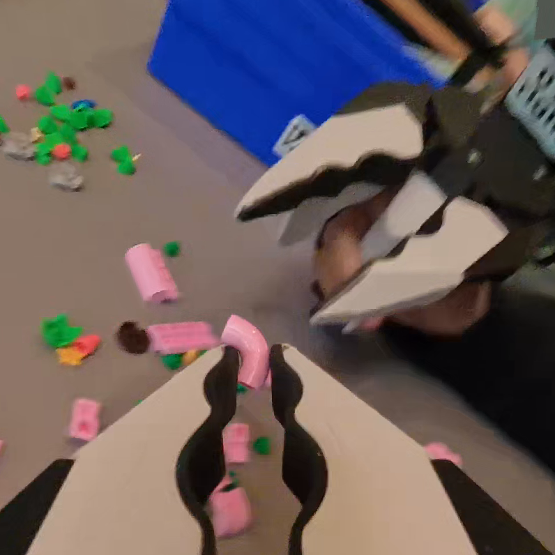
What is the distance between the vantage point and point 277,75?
44.8 centimetres

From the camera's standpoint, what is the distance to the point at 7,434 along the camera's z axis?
0.182 metres

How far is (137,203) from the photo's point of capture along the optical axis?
0.336 meters

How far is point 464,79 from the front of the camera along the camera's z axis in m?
1.641

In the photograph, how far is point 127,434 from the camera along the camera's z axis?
0.097 m

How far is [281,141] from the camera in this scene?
471mm

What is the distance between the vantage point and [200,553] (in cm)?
7.0

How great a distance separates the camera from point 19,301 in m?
0.231
